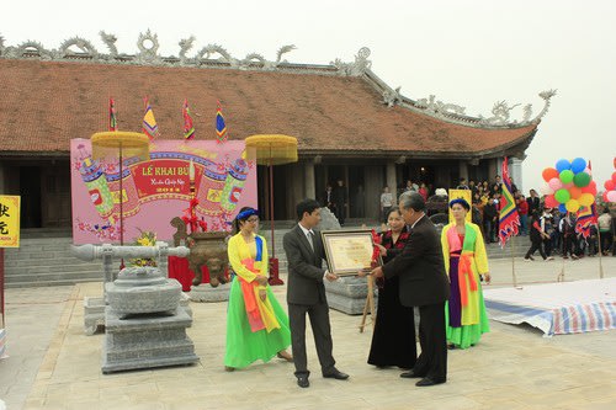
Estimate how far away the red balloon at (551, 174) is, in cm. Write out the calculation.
Endpoints: (542, 177), (557, 170)
True size ~ 30.0 cm
Apparent size = sqrt((557 - 542)**2 + (177 - 170)**2) = 17 px
Focal length ~ 600 px
Distance = focal length * true size / apparent size = 600 * 30.0 / 17 = 1058.8 cm
